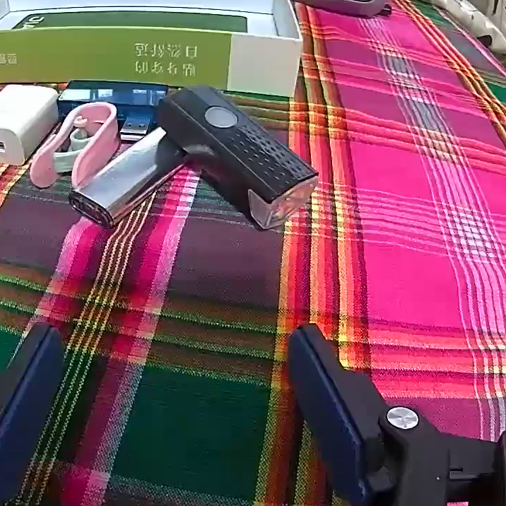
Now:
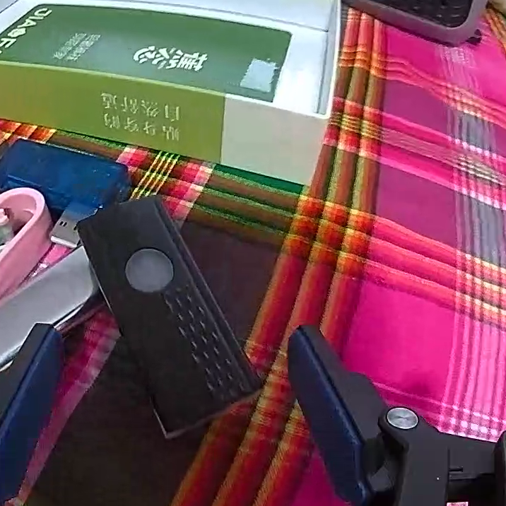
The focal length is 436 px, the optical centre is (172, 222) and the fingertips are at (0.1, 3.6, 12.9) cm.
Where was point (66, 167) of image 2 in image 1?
[121, 91]
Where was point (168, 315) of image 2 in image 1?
[243, 136]
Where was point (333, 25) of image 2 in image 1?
[281, 2]
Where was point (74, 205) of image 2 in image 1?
[132, 116]
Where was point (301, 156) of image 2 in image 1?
[288, 72]
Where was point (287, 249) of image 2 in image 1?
[293, 129]
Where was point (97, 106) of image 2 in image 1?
[130, 55]
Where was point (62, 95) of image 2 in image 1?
[100, 50]
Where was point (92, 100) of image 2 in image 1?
[127, 51]
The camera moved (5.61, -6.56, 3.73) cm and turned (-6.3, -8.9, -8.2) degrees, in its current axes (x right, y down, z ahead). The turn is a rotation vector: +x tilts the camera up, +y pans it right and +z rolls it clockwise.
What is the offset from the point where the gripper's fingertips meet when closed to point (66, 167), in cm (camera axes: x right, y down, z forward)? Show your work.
In image 1: (121, 91)
Lens distortion: small
Corrected for the turn = (121, 91) rotated by (6.3, 8.9, 8.2) degrees = (212, 36)
Parallax in x = 212 - 66 = 146 px
Pixels from centre = 212 - 172 = 40 px
Depth = (focal length · move right - pixels from centre · move ahead) / parallax = (436 · 5.61 - 40 · 3.73) / 146 = (2445.96 - 149.2) / 146 = 2296.76 / 146 = 15.7 cm
Right of the camera = (x - centre x) · depth / focal length = (66 - 172) · 15.7 / 436 = -3.8 cm
Down from the camera = (y - centre y) · depth / focal length = (167 - 222) · 15.7 / 436 = -2.0 cm
From the fingertips = (right, down, depth) - fingertips = (-3.8, -2.0, 15.7) - (0.1, 3.6, 12.9) = (-3.9, -5.6, 2.8) cm
Is that point where the fingertips would close? no
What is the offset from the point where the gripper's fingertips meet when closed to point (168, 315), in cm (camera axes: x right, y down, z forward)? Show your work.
In image 1: (243, 136)
Lens distortion: small
Corrected for the turn = (243, 136) rotated by (6.3, 8.9, 8.2) degrees = (334, 97)
Parallax in y = 97 - 315 = -218 px
Pixels from centre = 97 - 222 = -125 px
Depth = (focal length · move down - pixels from centre · move ahead) / parallax = (436 · (-6.56) - (-125) · 3.73) / (-218) = (-2860.16 - (-466.25)) / (-218) = -2393.91 / (-218) = 11.0 cm
Right of the camera = (x - centre x) · depth / focal length = (168 - 172) · 11.0 / 436 = -0.1 cm
Down from the camera = (y - centre y) · depth / focal length = (315 - 222) · 11.0 / 436 = 2.3 cm
From the fingertips = (right, down, depth) - fingertips = (-0.1, 2.3, 11.0) - (0.1, 3.6, 12.9) = (-0.2, -1.3, -1.9) cm
Is that point where the fingertips would close? maybe
